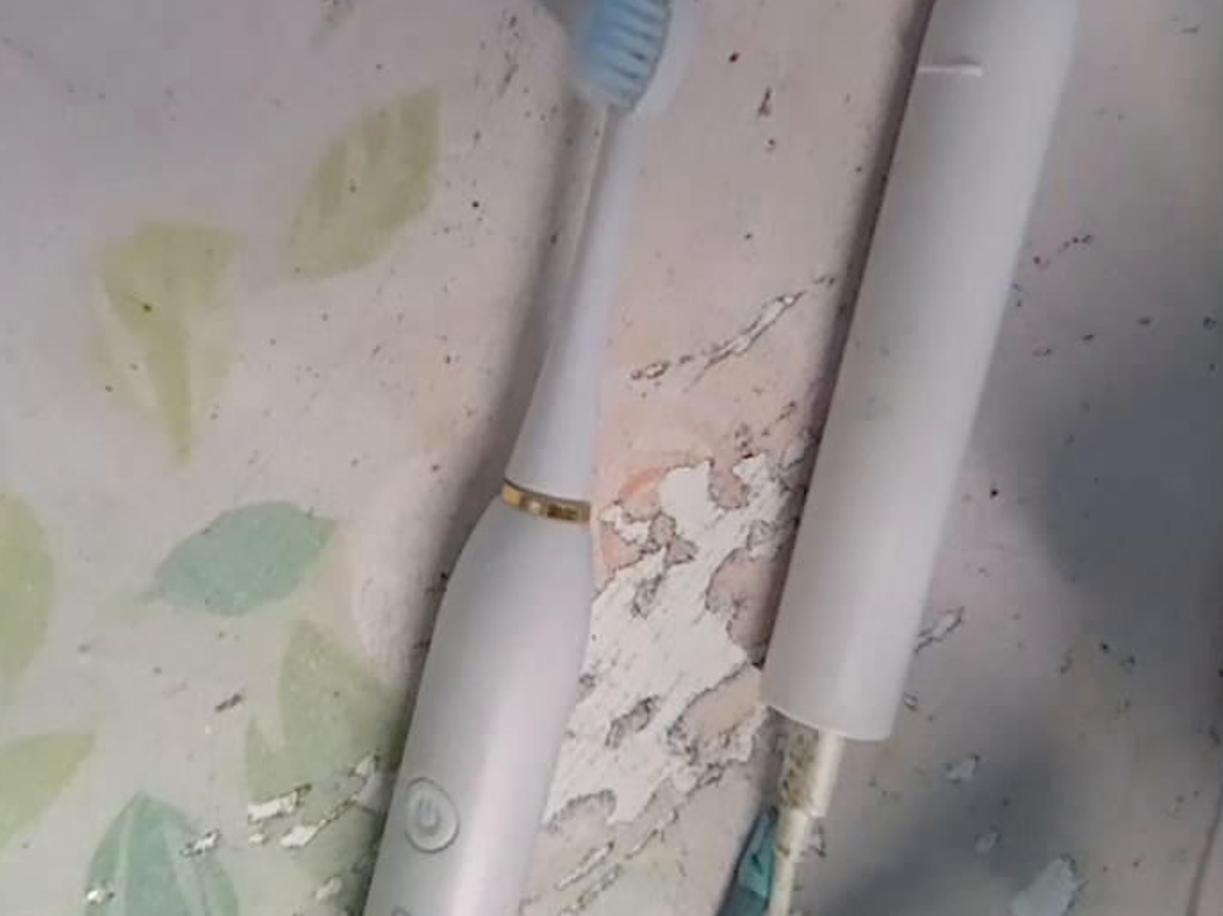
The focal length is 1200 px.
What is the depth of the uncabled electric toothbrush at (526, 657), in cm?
18.2
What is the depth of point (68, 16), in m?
0.149
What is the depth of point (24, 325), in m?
0.155
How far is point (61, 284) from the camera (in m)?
0.156
